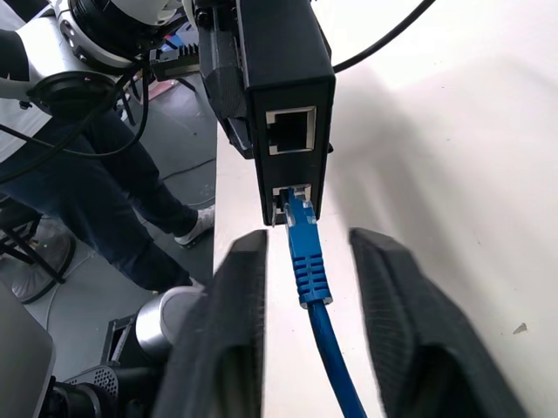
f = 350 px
> Which of the spot at pixel [370, 90] and the spot at pixel [458, 313] is the camera farther from?
That's the spot at pixel [370, 90].
> What's the z-distance of the spot at pixel [397, 289] from the camera?
Its depth is about 2.7in.
> camera to the spot at pixel [404, 274] longer than camera to the spot at pixel [261, 194]?
no
> Find the depth of the spot at pixel [373, 177].
About 9.4in.
> I want to know how far the spot at pixel [373, 177] is from the spot at pixel [370, 90].
approx 3.6in
> Report the point-to-point distance between the spot at pixel [458, 313] and the spot at pixel [486, 150].
7.4in
> the depth at the spot at pixel [486, 150]?
Its depth is about 8.4in.
> How far does the spot at pixel [261, 194] sit from the spot at pixel [397, 289]?
About 2.3in.
